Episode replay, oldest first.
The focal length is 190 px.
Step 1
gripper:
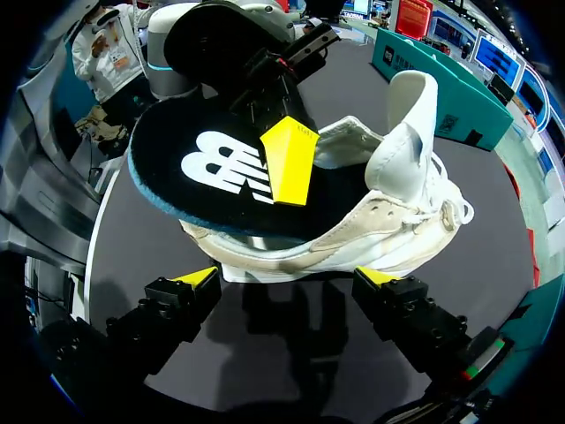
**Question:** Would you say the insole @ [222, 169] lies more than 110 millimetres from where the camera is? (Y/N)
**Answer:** N

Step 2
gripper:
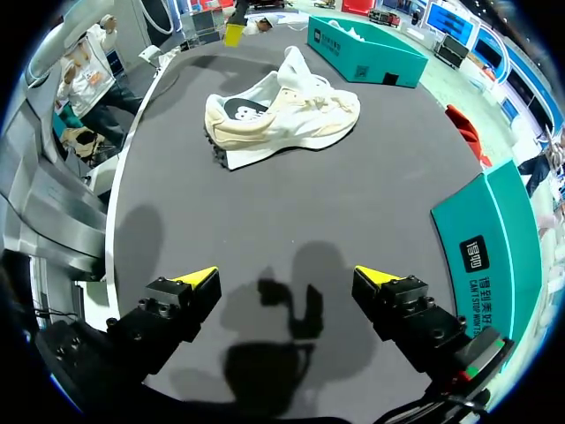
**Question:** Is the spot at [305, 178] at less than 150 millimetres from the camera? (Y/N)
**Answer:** N

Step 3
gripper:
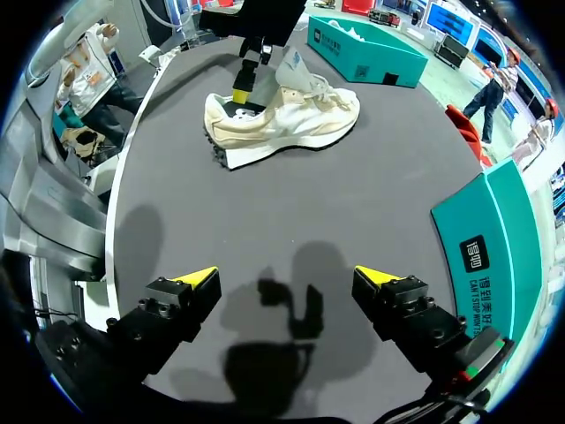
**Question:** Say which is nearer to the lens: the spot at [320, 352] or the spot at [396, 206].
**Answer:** The spot at [320, 352]

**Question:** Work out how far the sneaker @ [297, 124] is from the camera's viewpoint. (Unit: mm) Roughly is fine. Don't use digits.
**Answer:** Two hundred sixty-two millimetres

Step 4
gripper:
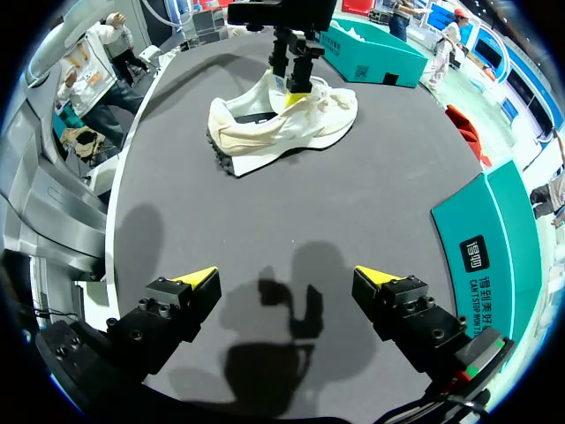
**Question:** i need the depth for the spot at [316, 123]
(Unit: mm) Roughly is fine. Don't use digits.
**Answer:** Two hundred seventy-nine millimetres

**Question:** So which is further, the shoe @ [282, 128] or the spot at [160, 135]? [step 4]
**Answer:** The spot at [160, 135]

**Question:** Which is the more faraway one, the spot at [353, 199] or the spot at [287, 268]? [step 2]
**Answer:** The spot at [353, 199]

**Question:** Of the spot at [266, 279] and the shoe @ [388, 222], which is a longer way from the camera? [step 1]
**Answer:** The spot at [266, 279]

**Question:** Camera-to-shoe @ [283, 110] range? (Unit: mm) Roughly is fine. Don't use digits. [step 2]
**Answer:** Two hundred thirty-eight millimetres

